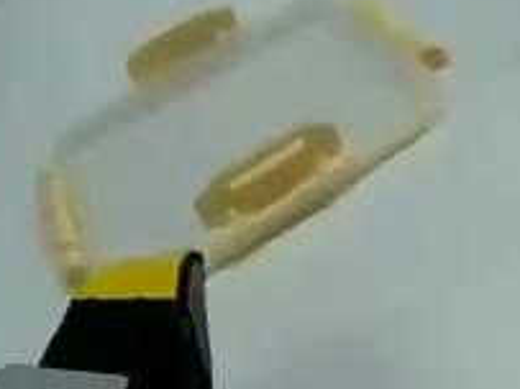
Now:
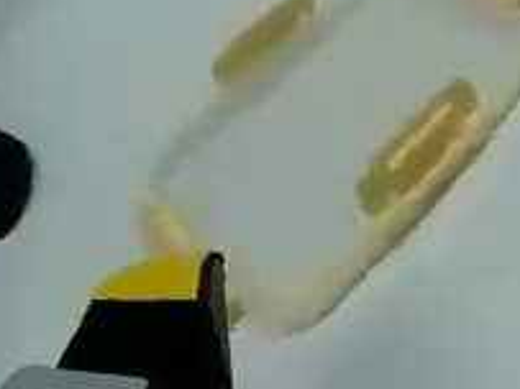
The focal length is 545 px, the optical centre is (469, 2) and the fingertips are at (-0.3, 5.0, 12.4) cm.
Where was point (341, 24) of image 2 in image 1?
[262, 48]
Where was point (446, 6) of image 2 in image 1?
[360, 50]
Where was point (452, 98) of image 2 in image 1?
[309, 135]
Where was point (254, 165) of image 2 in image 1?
[145, 158]
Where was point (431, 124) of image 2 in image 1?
[281, 155]
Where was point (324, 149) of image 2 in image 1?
[199, 158]
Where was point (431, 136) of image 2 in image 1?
[280, 168]
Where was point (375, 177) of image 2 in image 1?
[215, 194]
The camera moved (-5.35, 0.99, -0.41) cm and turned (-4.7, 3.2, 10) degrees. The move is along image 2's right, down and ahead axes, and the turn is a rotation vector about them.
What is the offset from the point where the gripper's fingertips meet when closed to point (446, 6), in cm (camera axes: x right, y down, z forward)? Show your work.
Match in image 1: (360, 50)
Lens distortion: small
Without the rotation = (360, 50) rotated by (4.7, -3.2, -10) degrees = (335, 27)
Shift in x = 335 - 446 = -111 px
Pixels from centre = 335 - 469 = -134 px
Depth = (focal length · move right - pixels from centre · move ahead) / shift = (545 · (-5.35) - (-134) · (-0.41)) / (-111) = (-2915.75 - 54.94) / (-111) = -2970.69 / (-111) = 26.8 cm
Right of the camera = (x - centre x) · depth / focal length = (446 - 469) · 26.8 / 545 = -1.1 cm
Down from the camera = (y - centre y) · depth / focal length = (6 - 2) · 26.8 / 545 = 0.2 cm
Offset = (right, down, depth) - fingertips = (-1.1, 0.2, 26.8) - (-0.3, 5.0, 12.4) = (-0.8, -4.8, 14.4) cm
Is that point where the fingertips would close? no
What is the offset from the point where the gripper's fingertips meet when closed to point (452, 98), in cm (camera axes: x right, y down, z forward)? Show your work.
Match in image 1: (309, 135)
Lens distortion: noticeable, but triangulation still works here
Without the rotation = (309, 135) rotated by (4.7, -3.2, -10) degrees = (301, 119)
Shift in x = 301 - 452 = -151 px
Pixels from centre = 301 - 469 = -168 px
Depth = (focal length · move right - pixels from centre · move ahead) / shift = (545 · (-5.35) - (-168) · (-0.41)) / (-151) = (-2915.75 - 68.88) / (-151) = -2984.63 / (-151) = 19.8 cm
Right of the camera = (x - centre x) · depth / focal length = (452 - 469) · 19.8 / 545 = -0.6 cm
Down from the camera = (y - centre y) · depth / focal length = (98 - 2) · 19.8 / 545 = 3.5 cm
Offset = (right, down, depth) - fingertips = (-0.6, 3.5, 19.8) - (-0.3, 5.0, 12.4) = (-0.3, -1.5, 7.4) cm
Is that point where the fingertips would close? no
